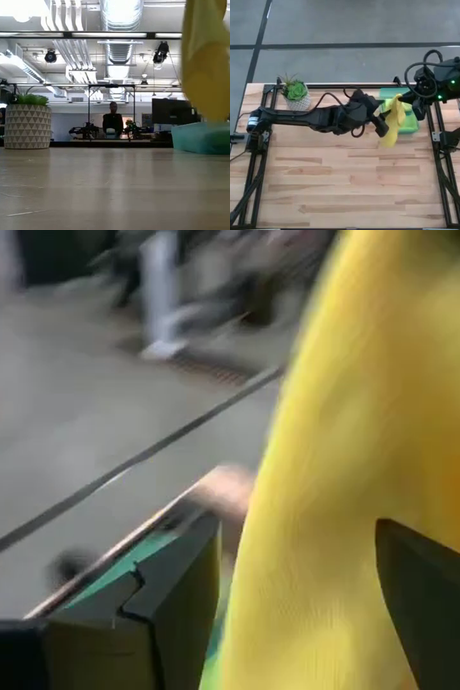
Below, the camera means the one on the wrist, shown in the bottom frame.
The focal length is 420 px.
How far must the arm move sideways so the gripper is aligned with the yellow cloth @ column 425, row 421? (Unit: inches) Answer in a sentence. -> Lining my fingers up with the yellow cloth @ column 425, row 421 takes a sideways move of 1.3 in right.
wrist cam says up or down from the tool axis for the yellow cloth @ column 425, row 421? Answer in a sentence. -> To point straight at the yellow cloth @ column 425, row 421, the robot's hand shifts in its camera picture up.
